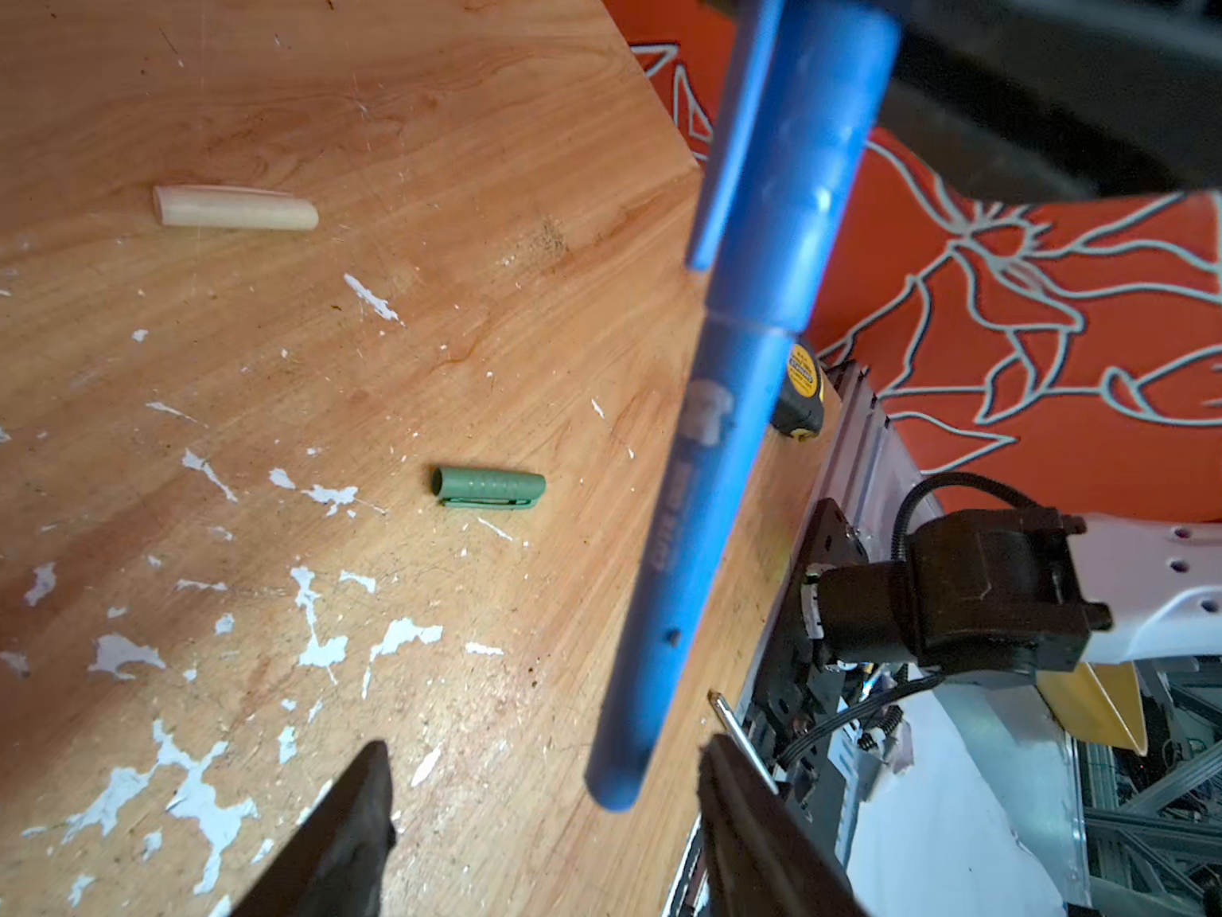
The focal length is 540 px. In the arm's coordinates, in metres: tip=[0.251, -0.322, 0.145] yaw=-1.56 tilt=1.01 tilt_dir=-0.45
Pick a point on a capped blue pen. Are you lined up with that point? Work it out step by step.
Capped blue pen: at (698, 512)
Going straight down, the gripper lands at: (536, 768)
Gap right in the image ≈ -0.007 m (measured parallel to the ground, though from here the point appears right of the landing spot)
Gap up in the image ≈ 0.031 m
Image right, in the arm's axes = (cos(yaw), sin(yaw)) = (cos(-1.56), sin(-1.56)) = (0.011, -1.000)
Image up, in the arm's axes = (-sin(yaw), cos(yaw)) = (1.000, 0.011)
Move = gap right × image right + gap up × image up = -0.007 × (0.011, -1.000) + 0.031 × (1.000, 0.011) = (0.031, 0.007) m
New position = tip + move = (0.251, -0.322) + (0.031, 0.007) = (0.282, -0.315) m
Distance to move = √(0.031² + 0.007²) = 0.032 m
Lined up (within 0.02 m)? 0.032 ≥ 0.02, so no
